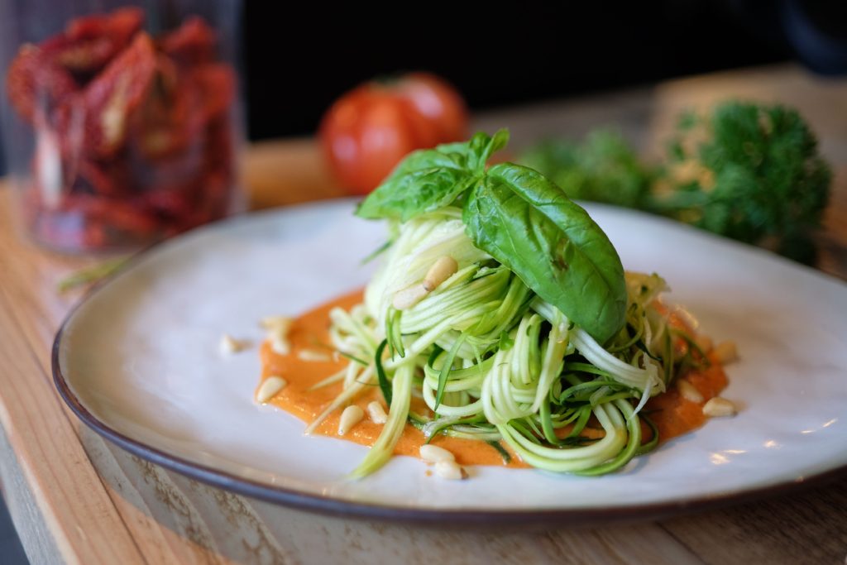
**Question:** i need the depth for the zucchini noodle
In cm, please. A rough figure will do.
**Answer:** 42

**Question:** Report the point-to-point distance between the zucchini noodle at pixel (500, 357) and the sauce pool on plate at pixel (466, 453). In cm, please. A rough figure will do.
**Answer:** 3

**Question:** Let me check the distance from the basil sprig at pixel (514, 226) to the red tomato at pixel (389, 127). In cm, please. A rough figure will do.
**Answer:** 26

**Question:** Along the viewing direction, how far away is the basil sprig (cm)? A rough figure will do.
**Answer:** 40

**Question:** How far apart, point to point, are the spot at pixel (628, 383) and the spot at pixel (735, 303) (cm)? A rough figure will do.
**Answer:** 9

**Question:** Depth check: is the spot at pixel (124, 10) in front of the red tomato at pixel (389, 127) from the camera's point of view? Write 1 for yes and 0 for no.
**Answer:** 1

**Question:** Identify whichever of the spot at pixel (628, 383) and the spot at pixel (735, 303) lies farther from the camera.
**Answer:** spot at pixel (735, 303)

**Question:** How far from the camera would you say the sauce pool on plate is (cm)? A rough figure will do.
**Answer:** 41

